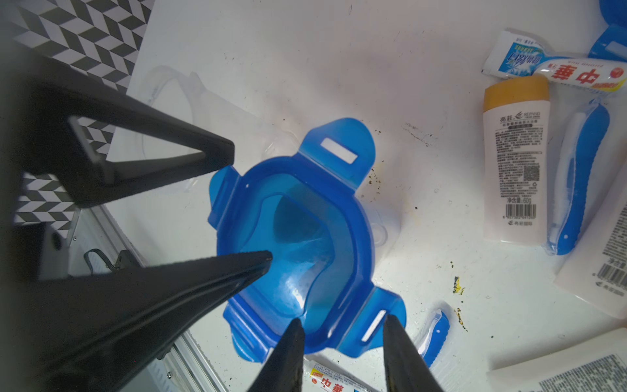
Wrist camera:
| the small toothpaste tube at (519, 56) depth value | 7.1 in |
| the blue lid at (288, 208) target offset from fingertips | 0.9 in left, 1.5 in up, 1.3 in forward |
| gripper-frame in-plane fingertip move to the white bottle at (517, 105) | 5.5 in right, 3.1 in up |
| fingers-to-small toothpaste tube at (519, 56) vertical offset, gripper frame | 4.4 in up |
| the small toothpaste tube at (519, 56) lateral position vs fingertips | 6.0 in right |
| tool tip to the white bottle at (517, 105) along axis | 4.7 in |
